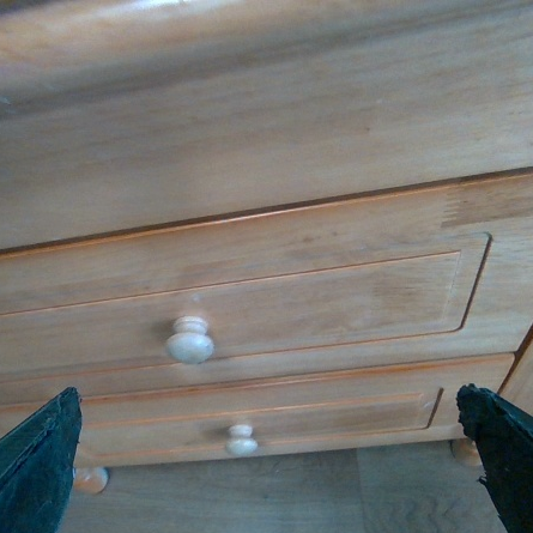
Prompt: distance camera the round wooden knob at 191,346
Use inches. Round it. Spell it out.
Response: Nine inches.

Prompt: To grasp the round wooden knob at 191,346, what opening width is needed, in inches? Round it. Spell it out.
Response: One inch.

